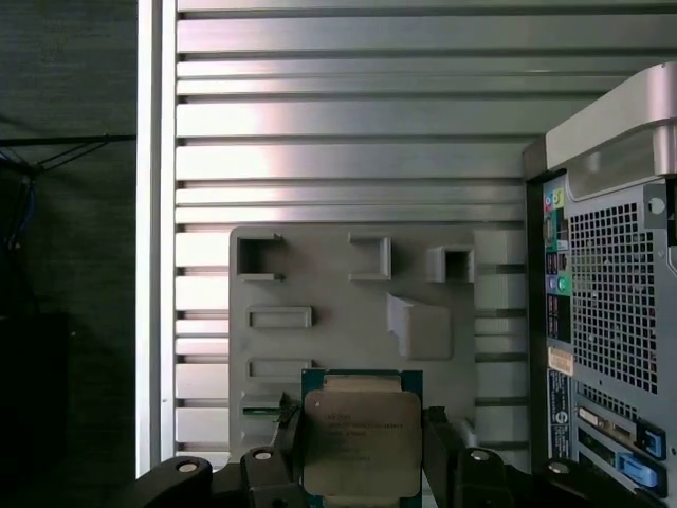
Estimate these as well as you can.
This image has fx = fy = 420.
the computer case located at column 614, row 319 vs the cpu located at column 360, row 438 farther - The computer case
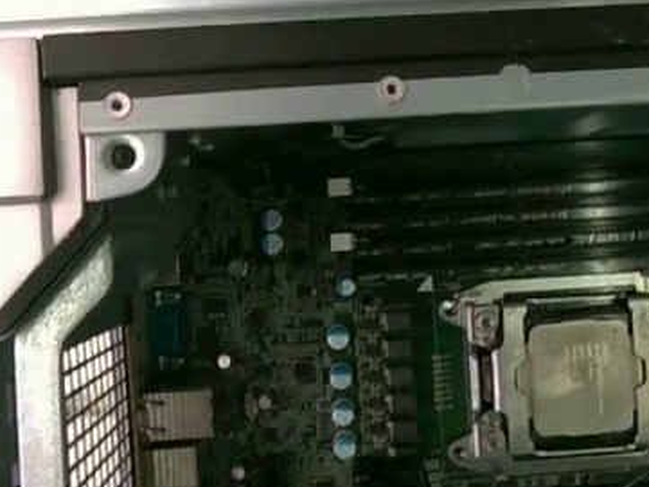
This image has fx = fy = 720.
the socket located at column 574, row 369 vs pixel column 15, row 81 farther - The socket located at column 574, row 369
